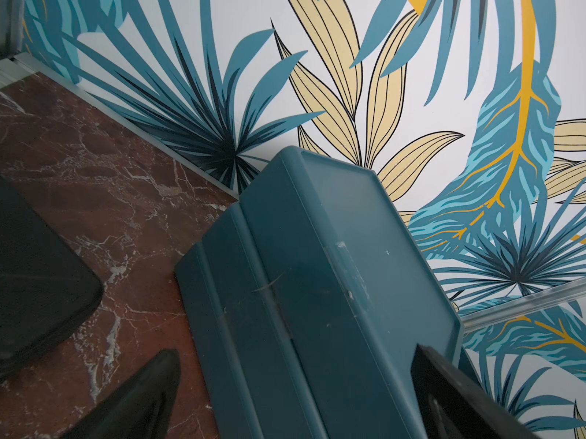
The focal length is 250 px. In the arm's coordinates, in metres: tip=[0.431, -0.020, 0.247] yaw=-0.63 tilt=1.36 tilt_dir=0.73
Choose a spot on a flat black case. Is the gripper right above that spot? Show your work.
Flat black case: pixel (9, 266)
Spot straight below the gripper: (110, 431)
Error right in the image: about -0.117 m
Error up in the image: about 0.068 m
Image right, in the arm's axes = (cos(yaw), sin(yaw)) = (cos(-0.63), sin(-0.63)) = (0.808, -0.589)
Image up, in the arm's axes = (-sin(yaw), cos(yaw)) = (0.589, 0.808)
Move = error right * image right + error up * image up = -0.117 * (0.808, -0.589) + 0.068 * (0.589, 0.808) = (-0.054, 0.124) m
Goal = tip + move = (0.431, -0.020) + (-0.054, 0.124) = (0.377, 0.104) m
Length of the move = sqrt((-0.054)^2 + 0.124^2) = 0.135 m
Lined up (within 0.02 m)? 0.135 >= 0.02, so no
